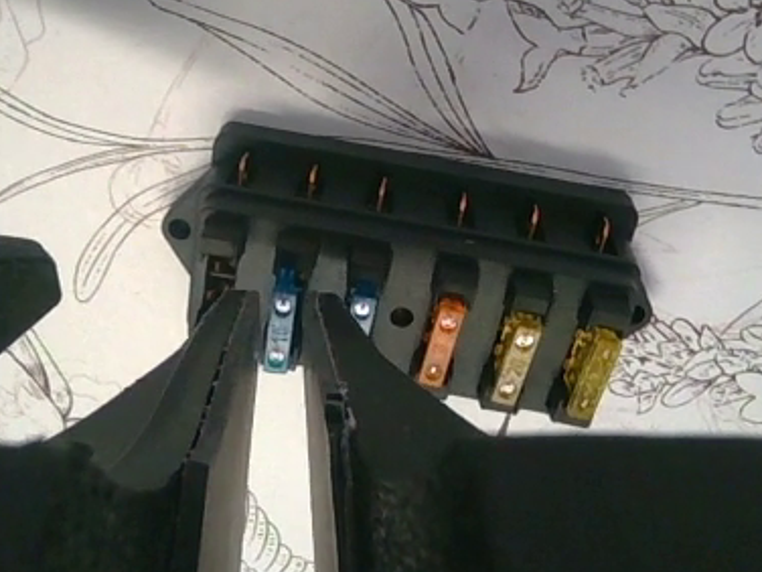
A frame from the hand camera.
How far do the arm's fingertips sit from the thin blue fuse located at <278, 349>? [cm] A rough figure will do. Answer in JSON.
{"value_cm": 2}
